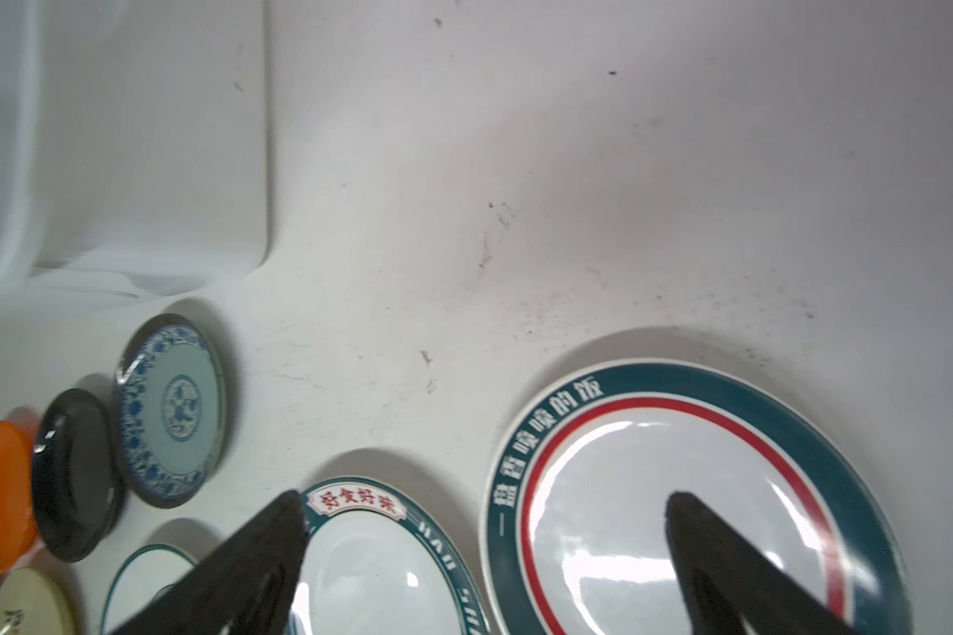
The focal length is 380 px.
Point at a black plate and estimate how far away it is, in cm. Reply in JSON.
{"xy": [77, 484], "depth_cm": 38.1}
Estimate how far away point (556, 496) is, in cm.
21.5
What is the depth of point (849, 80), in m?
0.180
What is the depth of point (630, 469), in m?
0.203
